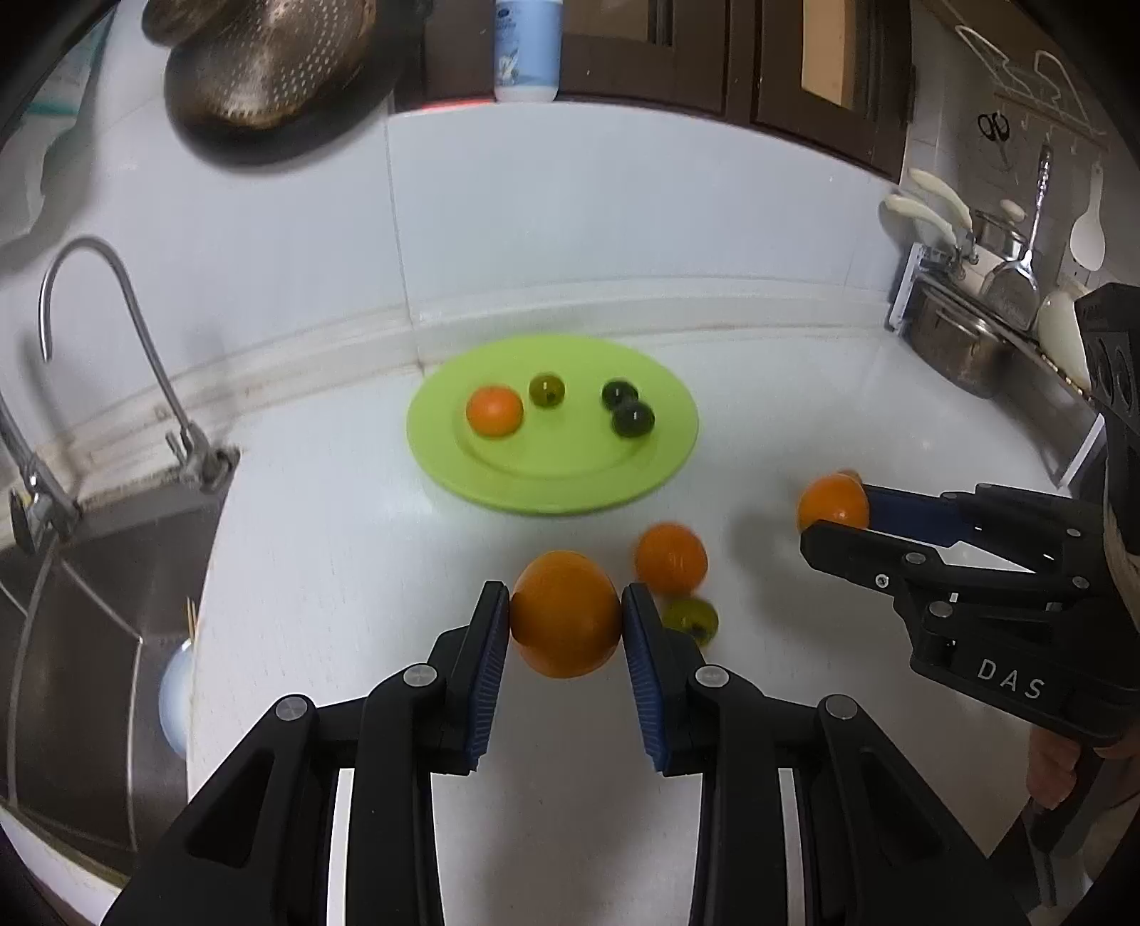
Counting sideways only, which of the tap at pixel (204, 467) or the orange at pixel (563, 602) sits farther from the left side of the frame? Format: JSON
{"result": "the orange"}
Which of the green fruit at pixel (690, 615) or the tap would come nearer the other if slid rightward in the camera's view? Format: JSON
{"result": "the tap"}
